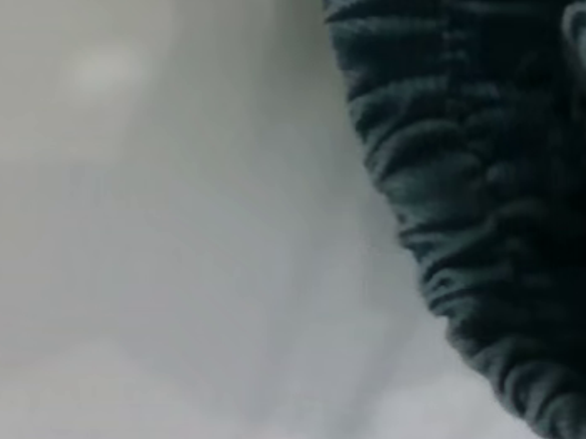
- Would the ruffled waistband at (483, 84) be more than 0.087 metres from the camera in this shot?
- yes
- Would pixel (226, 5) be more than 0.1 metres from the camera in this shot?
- yes
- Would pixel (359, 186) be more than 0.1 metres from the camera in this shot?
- yes
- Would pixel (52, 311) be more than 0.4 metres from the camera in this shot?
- no
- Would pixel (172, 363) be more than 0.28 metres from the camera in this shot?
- no
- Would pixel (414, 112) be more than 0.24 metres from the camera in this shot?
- no
